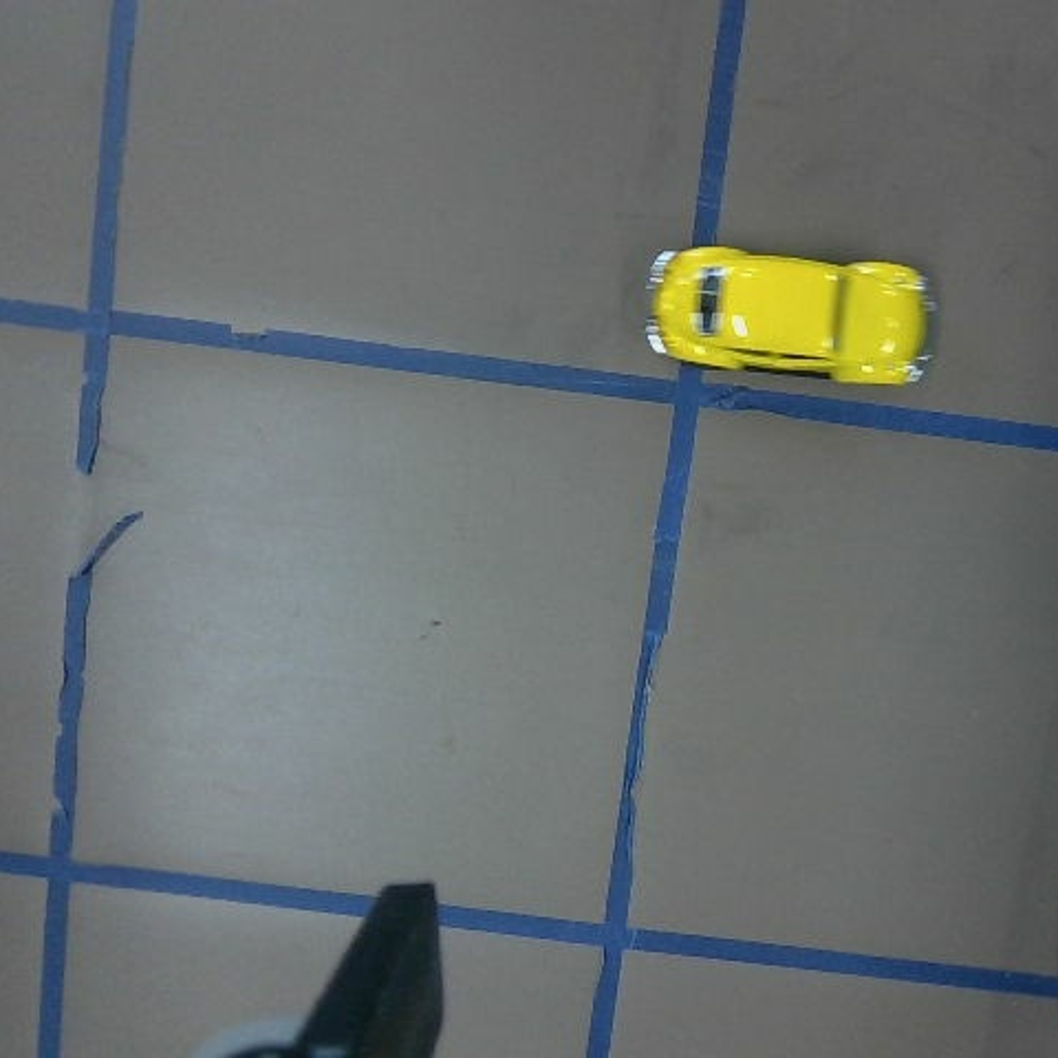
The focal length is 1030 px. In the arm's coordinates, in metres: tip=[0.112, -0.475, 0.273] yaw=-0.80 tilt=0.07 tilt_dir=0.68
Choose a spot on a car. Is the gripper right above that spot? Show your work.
Car: pixel (735, 309)
Where the gripper would land: (694, 636)
Offset right in the image ≈ 0.018 m
Offset up in the image ≈ 0.135 m
Image right, in the arm's axes = (cos(yaw), sin(yaw)) = (cos(-0.80), sin(-0.80)) = (0.697, -0.717)
Image up, in the arm's axes = (-sin(yaw), cos(yaw)) = (0.717, 0.697)
Move = offset right × image right + offset up × image up = 0.018 × (0.697, -0.717) + 0.135 × (0.717, 0.697) = (0.109, 0.081) m
Target = tip + move = (0.112, -0.475) + (0.109, 0.081) = (0.221, -0.394) m
Distance to move = √(0.109² + 0.081²) = 0.136 m
Lined up (within 0.02 m)? 0.136 ≥ 0.02, so no
